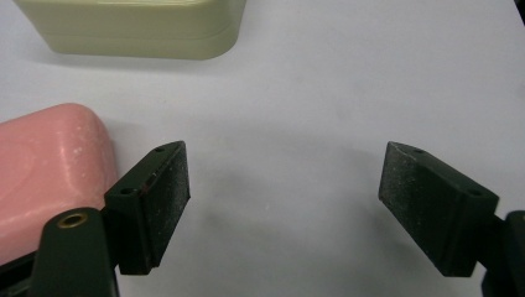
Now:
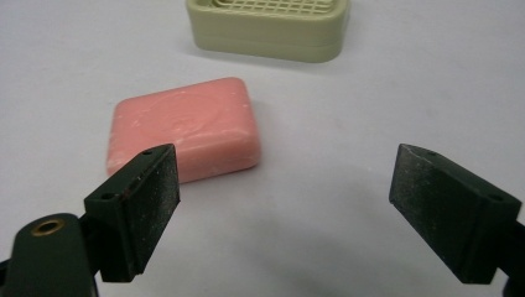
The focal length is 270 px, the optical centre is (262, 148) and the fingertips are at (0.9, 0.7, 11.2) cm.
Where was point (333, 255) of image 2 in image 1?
out of view
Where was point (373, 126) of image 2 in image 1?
[273, 143]
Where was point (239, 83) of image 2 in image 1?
[76, 112]
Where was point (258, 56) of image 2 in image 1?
[132, 56]
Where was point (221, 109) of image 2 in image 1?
[35, 163]
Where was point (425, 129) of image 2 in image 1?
[335, 138]
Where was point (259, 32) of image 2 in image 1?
[123, 26]
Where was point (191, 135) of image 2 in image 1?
out of view
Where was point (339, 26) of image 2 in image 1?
[227, 7]
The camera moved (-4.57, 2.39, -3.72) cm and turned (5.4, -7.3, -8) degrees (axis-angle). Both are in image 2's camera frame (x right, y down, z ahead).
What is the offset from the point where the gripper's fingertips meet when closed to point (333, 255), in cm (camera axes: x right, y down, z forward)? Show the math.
Same point in image 1: out of view, so can't triangulate
Estimated depth ≈ 12.0 cm
Right of the camera = (x - centre x) · depth / focal length = (333 - 262) · 12.0 / 270 = 3.2 cm
Down from the camera = (y - centre y) · depth / focal length = (255 - 148) · 12.0 / 270 = 4.8 cm
Offset = (right, down, depth) - fingertips = (3.2, 4.8, 12.0) - (0.9, 0.7, 11.2) = (2.3, 4.1, 0.8) cm
Is that point where the fingertips would close? no
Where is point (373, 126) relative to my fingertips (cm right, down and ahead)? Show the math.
Same point in image 1: (273, 143)
Lens distortion: small
Without the rotation = (273, 143) rotated by (-5.4, 7.3, 8) degrees = (307, 173)
Shift in x = 307 - 373 = -66 px
Pixels from centre = 307 - 262 = 45 px
Depth = (focal length · move right - pixels from centre · move ahead) / shift = (270 · (-4.57) - 45 · (-3.72)) / (-66) = (-1233.9 - (-167.4)) / (-66) = -1066.5 / (-66) = 16.2 cm
Right of the camera = (x - centre x) · depth / focal length = (373 - 262) · 16.2 / 270 = 6.7 cm
Down from the camera = (y - centre y) · depth / focal length = (126 - 148) · 16.2 / 270 = -1.3 cm
Offset = (right, down, depth) - fingertips = (6.7, -1.3, 16.2) - (0.9, 0.7, 11.2) = (5.8, -2.0, 5.0) cm
Is that point where the fingertips would close? no
